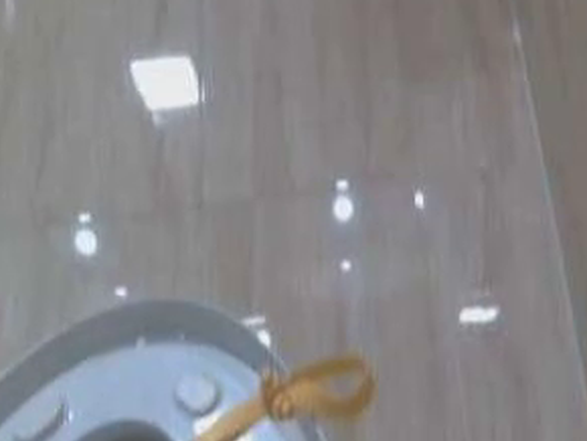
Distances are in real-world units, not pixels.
Operator: Report the point-to-point distance between point (94, 263) and point (144, 274).
Robot: Around 0.069 m
Operator: Camera distance of point (94, 263)?
Robot: Around 0.899 m
Operator: I'm wondering how far point (498, 223) is from point (231, 13).
Robot: Around 0.475 m
Operator: How far is point (498, 90) from me, looking through this camera?
Robot: Around 0.930 m
Operator: Where along the depth axis is point (391, 199), counting from the camera?
Robot: Around 0.887 m
Operator: For this image, determine the depth of point (199, 369).
Robot: Around 0.557 m
Operator: Of the two, point (144, 274) and point (231, 13), which is closest to the camera?
Robot: Point (144, 274)
Operator: Taking 0.6 m as the threshold, is point (498, 223) beyond it from the camera? Return a boolean.
Robot: True
